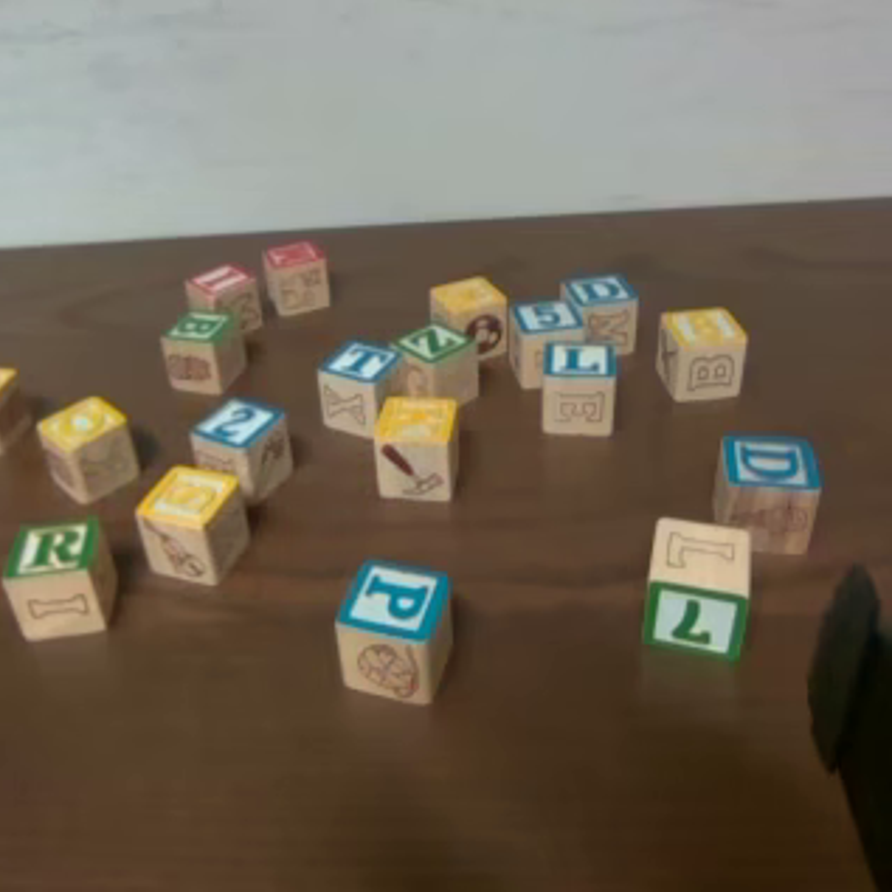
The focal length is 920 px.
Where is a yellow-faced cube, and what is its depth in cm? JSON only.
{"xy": [192, 510], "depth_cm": 33.2}
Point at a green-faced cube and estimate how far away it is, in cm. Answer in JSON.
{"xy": [60, 581], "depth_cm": 31.5}
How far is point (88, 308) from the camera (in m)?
0.554
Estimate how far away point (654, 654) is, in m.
0.298
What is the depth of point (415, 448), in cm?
35.9
